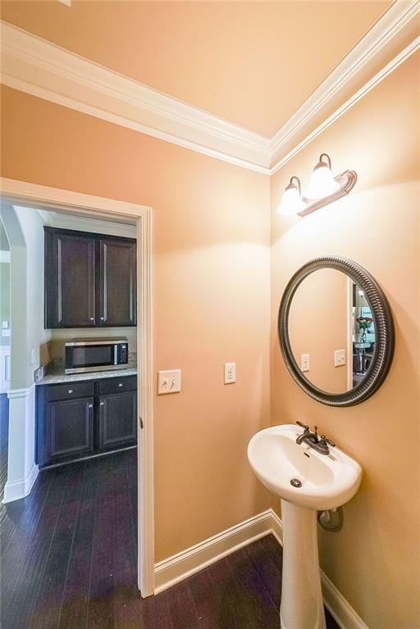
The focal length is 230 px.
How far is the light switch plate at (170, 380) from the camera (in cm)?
132.3
